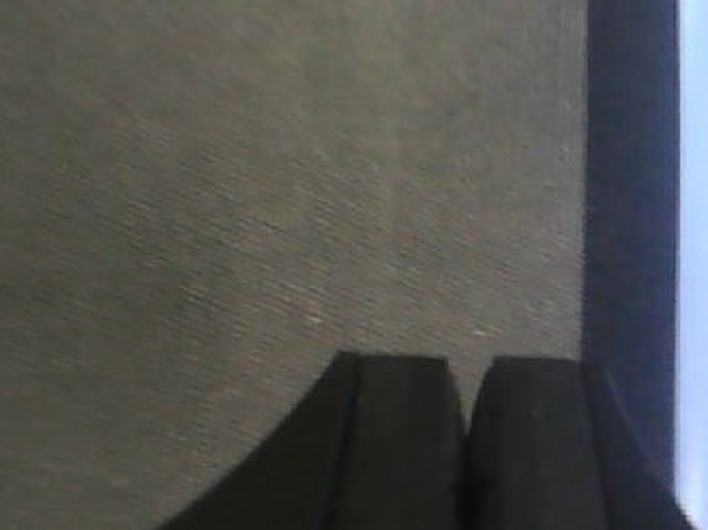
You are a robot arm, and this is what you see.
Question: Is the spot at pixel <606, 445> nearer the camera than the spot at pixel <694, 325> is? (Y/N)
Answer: Y.

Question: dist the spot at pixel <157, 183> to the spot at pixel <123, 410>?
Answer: Around 2.1 inches, point to point.

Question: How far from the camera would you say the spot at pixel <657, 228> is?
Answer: I'd say 10.6 inches.

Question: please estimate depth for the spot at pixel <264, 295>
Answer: Depth: 10.2 inches.

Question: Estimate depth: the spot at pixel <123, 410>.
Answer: Its depth is about 10.0 inches.

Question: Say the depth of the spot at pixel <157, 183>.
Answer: Its depth is about 10.3 inches.

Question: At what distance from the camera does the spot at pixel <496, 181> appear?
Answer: The spot at pixel <496, 181> sits about 10.6 inches away.

